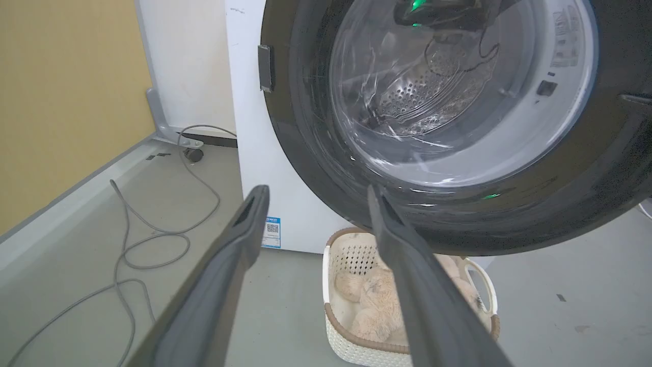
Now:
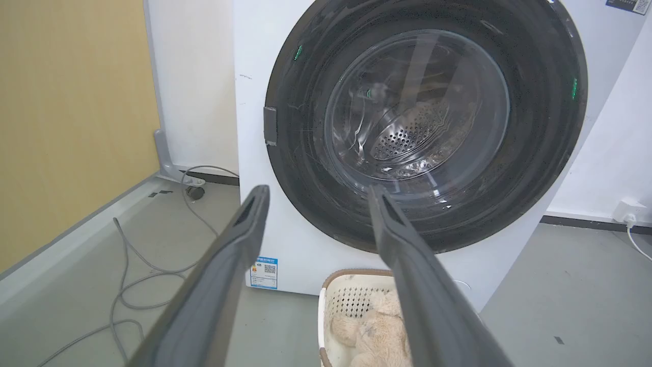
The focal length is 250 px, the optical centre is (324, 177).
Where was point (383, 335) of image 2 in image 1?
[388, 291]
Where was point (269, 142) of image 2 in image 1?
[265, 89]
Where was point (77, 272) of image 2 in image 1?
[78, 235]
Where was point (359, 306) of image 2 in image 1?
[363, 263]
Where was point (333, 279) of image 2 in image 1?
[337, 237]
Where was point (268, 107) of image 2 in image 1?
[262, 45]
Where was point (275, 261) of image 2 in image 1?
[277, 220]
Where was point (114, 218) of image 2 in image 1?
[111, 180]
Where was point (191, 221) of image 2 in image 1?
[191, 183]
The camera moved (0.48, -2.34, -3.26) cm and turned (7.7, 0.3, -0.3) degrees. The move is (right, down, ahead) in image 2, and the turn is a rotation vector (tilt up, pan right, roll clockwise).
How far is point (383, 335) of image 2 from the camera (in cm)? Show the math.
In image 1: (388, 291)
Lens distortion: small
Without the rotation = (388, 291) rotated by (-7.7, -0.3, 0.3) degrees = (391, 335)
Disparity in x = 391 - 383 = 8 px, too small to triangulate
Depth ≈ 47.7 cm
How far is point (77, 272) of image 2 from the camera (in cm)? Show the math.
In image 1: (78, 235)
Lens distortion: too large to triangulate
Depth ≈ 66.5 cm
